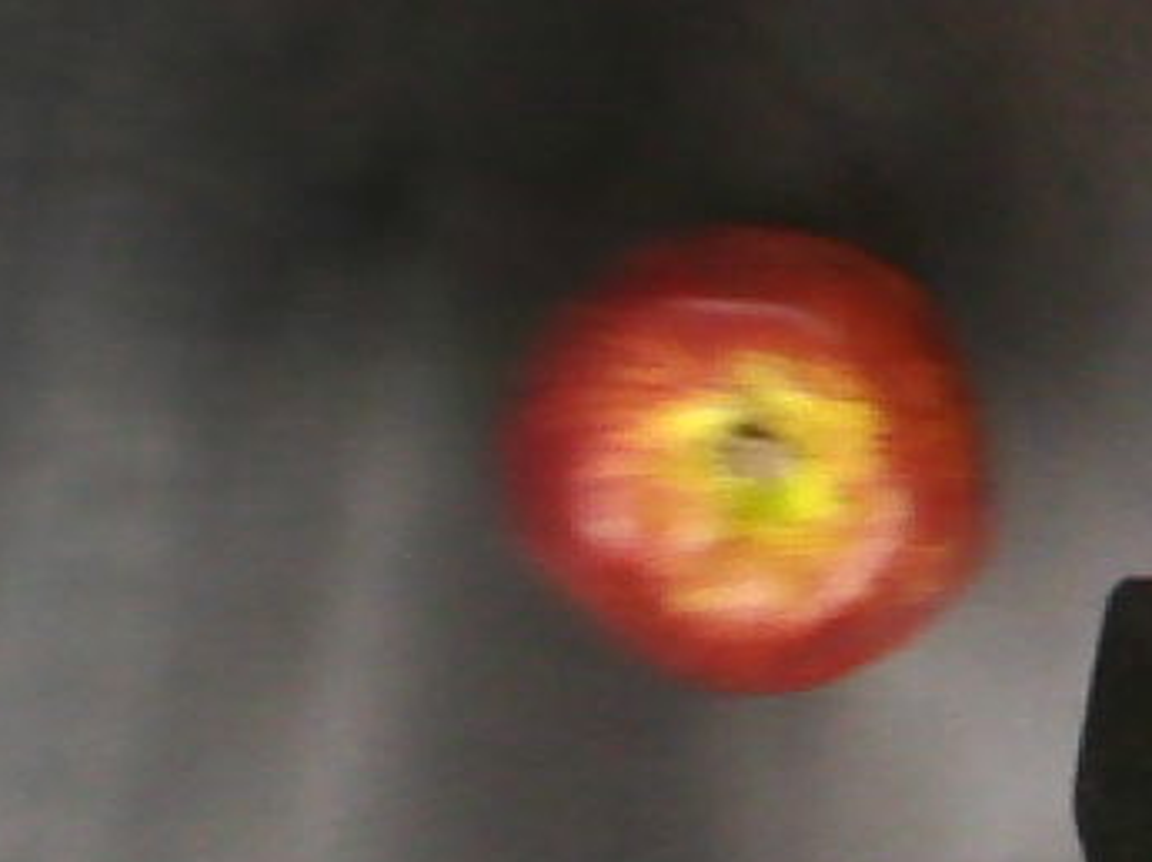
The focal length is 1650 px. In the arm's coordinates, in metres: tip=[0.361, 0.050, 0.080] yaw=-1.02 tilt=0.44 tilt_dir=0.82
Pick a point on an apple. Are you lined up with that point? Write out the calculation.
Apple: pixel (742, 469)
Spot straight below the gripper: (602, 563)
Gap right in the picture ~ 0.019 m
Gap up in the picture ~ 0.013 m
Picture right, in the arm's axes = (cos(yaw), sin(yaw)) = (cos(-1.02), sin(-1.02)) = (0.523, -0.852)
Picture up, in the arm's axes = (-sin(yaw), cos(yaw)) = (0.852, 0.523)
Move = gap right * picture right + gap up * picture up = 0.019 * (0.523, -0.852) + 0.013 * (0.852, 0.523) = (0.021, -0.009) m
Goal = tip + move = (0.361, 0.050) + (0.021, -0.009) = (0.382, 0.041) m
Distance to move = sqrt(0.021**2 + (-0.009)**2) = 0.023 m
Lined up (within 0.02 m)? 0.023 >= 0.02, so no
